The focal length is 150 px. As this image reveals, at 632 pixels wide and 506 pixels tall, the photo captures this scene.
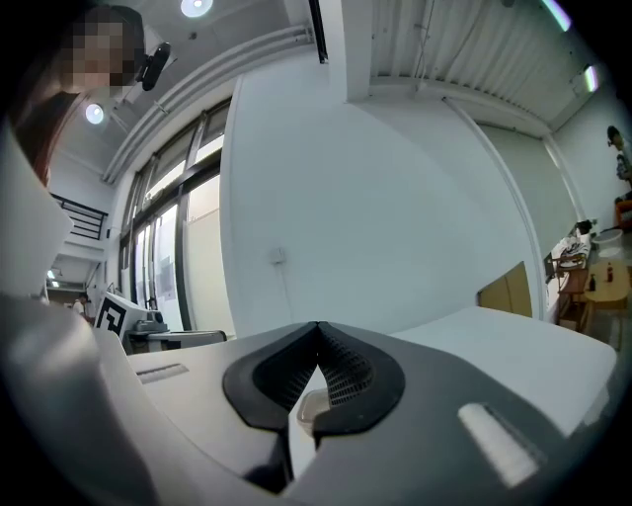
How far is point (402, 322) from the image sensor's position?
0.660 m

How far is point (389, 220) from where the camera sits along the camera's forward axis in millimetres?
760

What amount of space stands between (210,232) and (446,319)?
6.308 ft

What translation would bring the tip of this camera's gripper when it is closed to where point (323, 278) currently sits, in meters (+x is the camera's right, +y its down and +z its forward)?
(0.033, 0.096, 0.659)

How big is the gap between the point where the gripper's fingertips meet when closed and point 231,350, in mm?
64

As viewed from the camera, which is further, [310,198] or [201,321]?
[201,321]

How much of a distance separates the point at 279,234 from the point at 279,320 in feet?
1.588

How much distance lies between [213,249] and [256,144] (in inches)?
40.86

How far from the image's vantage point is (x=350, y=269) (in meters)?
0.752

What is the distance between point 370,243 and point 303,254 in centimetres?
36.3

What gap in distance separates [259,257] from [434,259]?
99.3 cm

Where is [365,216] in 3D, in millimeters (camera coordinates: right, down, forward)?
(260, -179, 784)

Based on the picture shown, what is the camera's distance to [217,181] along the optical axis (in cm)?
148.0

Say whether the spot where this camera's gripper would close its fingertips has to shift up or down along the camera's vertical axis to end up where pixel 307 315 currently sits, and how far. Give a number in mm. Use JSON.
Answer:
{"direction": "down", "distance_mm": 295}

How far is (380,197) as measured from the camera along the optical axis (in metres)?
0.789

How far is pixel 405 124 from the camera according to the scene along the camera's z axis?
85.6 centimetres

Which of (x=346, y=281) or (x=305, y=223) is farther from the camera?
(x=305, y=223)

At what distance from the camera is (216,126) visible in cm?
188.5

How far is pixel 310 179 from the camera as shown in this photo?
2.863ft

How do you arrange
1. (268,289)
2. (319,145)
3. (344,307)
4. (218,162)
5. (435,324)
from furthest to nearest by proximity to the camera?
(218,162)
(319,145)
(268,289)
(344,307)
(435,324)

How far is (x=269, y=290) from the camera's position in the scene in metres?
0.796

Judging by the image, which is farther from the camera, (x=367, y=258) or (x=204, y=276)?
(x=204, y=276)

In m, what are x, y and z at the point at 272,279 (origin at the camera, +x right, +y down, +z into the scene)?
(-0.260, 0.166, 0.805)

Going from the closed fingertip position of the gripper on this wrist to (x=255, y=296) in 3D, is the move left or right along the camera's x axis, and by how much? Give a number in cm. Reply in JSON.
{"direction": "left", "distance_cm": 35.8}

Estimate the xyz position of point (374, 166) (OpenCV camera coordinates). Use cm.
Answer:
(35.2, -51.9, 82.7)

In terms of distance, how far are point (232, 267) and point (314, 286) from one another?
20.48 inches

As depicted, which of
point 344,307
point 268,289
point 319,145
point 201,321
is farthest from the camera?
point 201,321
